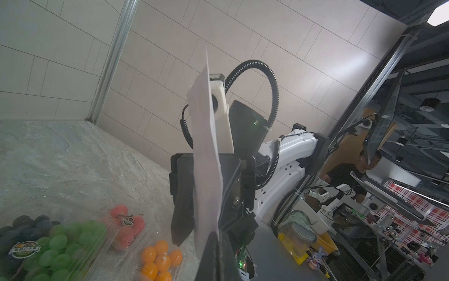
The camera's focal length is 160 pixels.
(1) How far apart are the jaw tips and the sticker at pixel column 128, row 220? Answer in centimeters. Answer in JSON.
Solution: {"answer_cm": 33.3}
